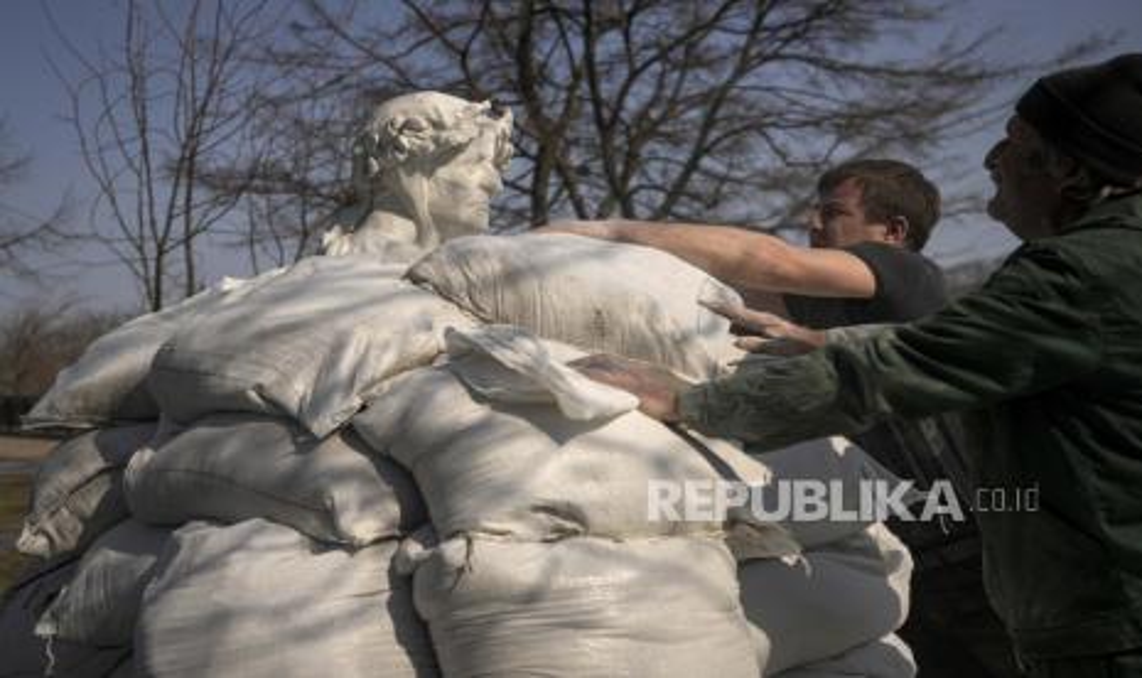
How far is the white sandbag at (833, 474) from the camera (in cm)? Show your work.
Opposite edges: (765, 488), (893, 488)
Real size ~ 26.2 cm
Size in pixels = 893 - 765 = 128 px
Focal length ~ 1020 px
Depth = focal length * real size / size in pixels = 1020 * 26.2 / 128 = 208.8 cm
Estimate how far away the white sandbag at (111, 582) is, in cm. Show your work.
Opposite edges: (131, 519), (84, 643)
Real size ~ 26.1 cm
Size in pixels = sqrt((131 - 84)**2 + (643 - 519)**2) = 133 px
Depth = focal length * real size / size in pixels = 1020 * 26.1 / 133 = 200.2 cm
